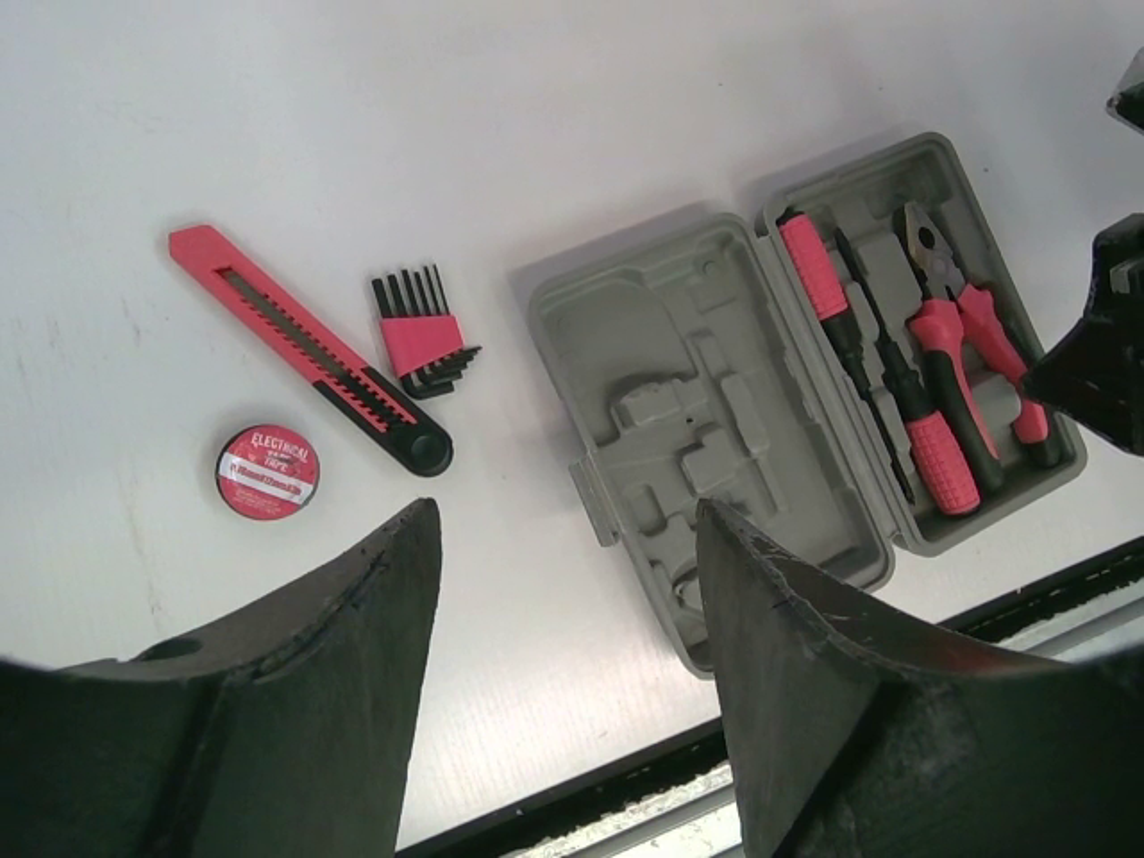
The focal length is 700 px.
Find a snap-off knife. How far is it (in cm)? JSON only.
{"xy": [304, 349], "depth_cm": 31.2}
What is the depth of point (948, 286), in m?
0.367
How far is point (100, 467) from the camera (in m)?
0.303
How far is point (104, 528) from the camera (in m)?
0.301
